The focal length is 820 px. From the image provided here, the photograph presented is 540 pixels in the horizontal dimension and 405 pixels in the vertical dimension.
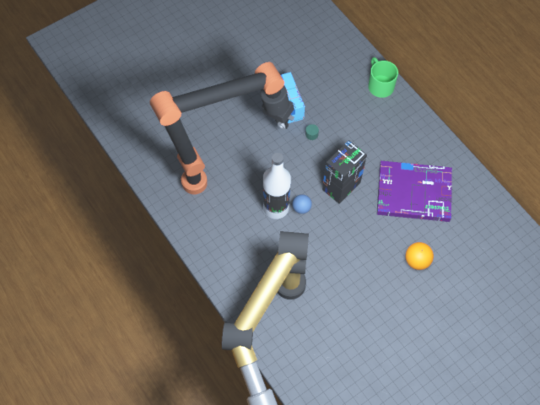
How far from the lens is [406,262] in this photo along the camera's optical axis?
2337 mm

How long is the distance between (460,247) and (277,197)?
554mm

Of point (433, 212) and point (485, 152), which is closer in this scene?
point (433, 212)

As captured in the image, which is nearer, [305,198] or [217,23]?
[305,198]

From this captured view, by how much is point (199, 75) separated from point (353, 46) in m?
0.508

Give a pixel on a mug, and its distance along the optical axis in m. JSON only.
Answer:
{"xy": [382, 78], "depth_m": 2.607}

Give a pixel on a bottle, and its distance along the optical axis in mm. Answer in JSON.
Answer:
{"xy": [276, 188], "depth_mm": 2223}

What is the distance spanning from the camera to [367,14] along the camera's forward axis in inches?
139.89

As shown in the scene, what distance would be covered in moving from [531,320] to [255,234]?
80.6cm

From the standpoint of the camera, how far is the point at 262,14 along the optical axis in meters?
2.719

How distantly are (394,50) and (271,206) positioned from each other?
142.2cm

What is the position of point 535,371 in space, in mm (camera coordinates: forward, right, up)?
(2202, 713, -454)

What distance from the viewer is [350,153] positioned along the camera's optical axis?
2290mm

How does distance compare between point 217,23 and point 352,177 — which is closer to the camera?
point 352,177

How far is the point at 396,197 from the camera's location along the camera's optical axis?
7.868 feet

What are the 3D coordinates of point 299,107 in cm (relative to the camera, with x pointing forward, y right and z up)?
(247.6, 8.8, 28.7)

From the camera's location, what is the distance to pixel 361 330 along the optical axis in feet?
7.381

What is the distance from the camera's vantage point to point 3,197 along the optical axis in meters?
3.159

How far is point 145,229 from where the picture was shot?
10.186 feet
